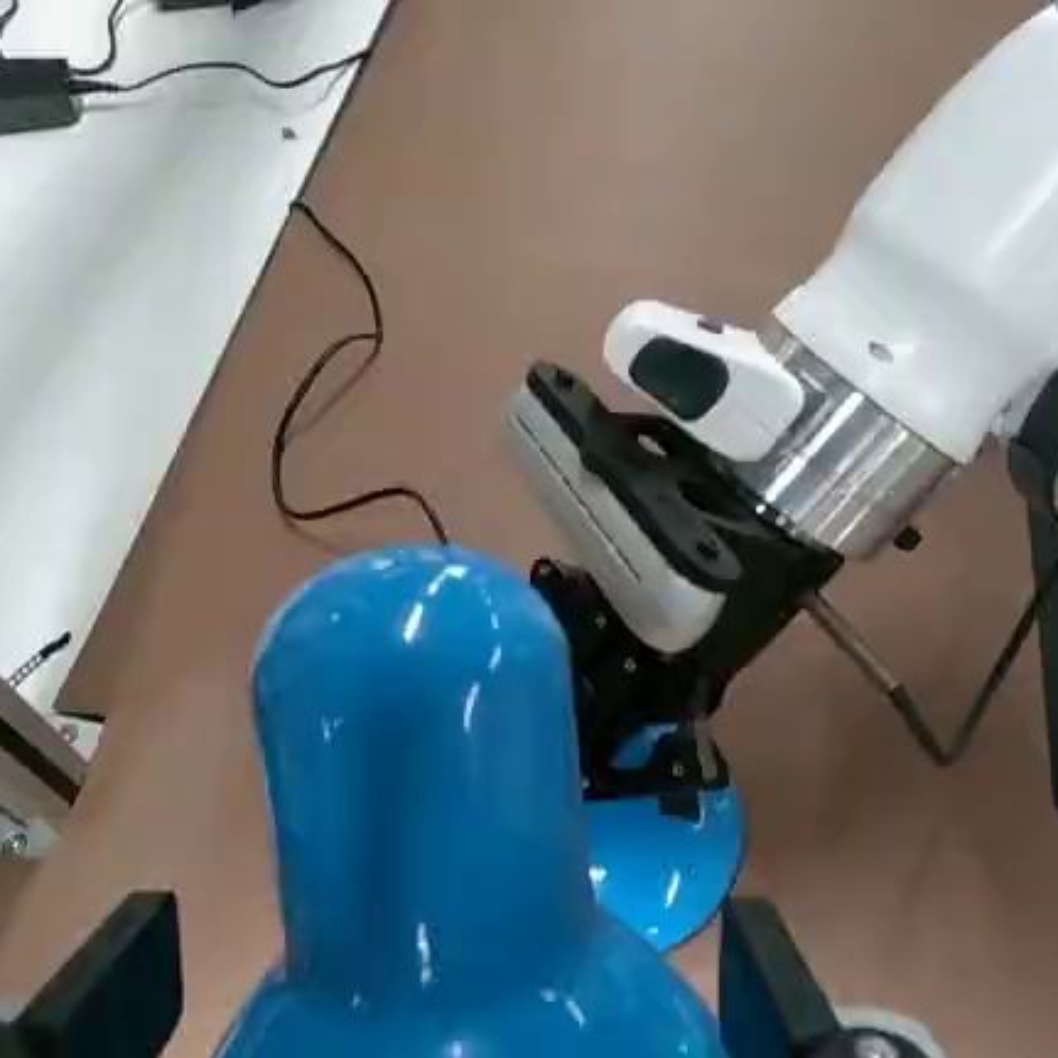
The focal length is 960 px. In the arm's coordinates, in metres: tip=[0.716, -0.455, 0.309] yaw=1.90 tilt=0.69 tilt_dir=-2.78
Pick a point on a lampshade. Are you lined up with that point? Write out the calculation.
Lampshade: at (438, 808)
Where the gripper would land if lowered vertically: (455, 911)
Offset right in the picture ≈ 0.000 m
Offset up in the picture ≈ 0.006 m
Picture right, in the arm's axes = (cos(yaw), sin(yaw)) = (cos(1.90), sin(1.90)) = (-0.323, 0.946)
Picture up, in the arm's axes = (-sin(yaw), cos(yaw)) = (-0.946, -0.323)
Move = offset right × picture right + offset up × picture up = 0.000 × (-0.323, 0.946) + 0.006 × (-0.946, -0.323) = (-0.006, -0.002) m
New position = tip + move = (0.716, -0.455) + (-0.006, -0.002) = (0.710, -0.457) m
Length of the move = √((-0.006)² + (-0.002)²) = 0.006 m
Lined up (within 0.02 m)? 0.006 < 0.02, so yes
